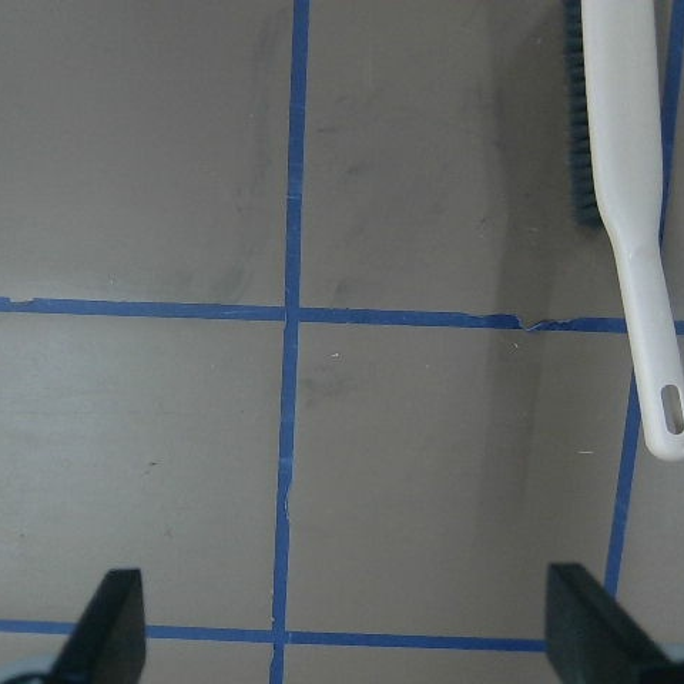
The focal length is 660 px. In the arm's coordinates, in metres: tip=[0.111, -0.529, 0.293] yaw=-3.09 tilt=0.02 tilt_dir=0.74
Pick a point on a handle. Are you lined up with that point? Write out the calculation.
Handle: at (661, 388)
Spot straight below the gripper: (318, 381)
Gap right in the image ≈ 0.191 m
Gap up in the image ≈ 0.007 m
Image right, in the arm's axes = (cos(yaw), sin(yaw)) = (cos(-3.09), sin(-3.09)) = (-0.999, -0.052)
Image up, in the arm's axes = (-sin(yaw), cos(yaw)) = (0.052, -0.999)
Move = gap right × image right + gap up × image up = 0.191 × (-0.999, -0.052) + 0.007 × (0.052, -0.999) = (-0.190, -0.017) m
New position = tip + move = (0.111, -0.529) + (-0.190, -0.017) = (-0.079, -0.546) m
Distance to move = √((-0.190)² + (-0.017)²) = 0.191 m
Lined up (within 0.02 m)? 0.191 ≥ 0.02, so no
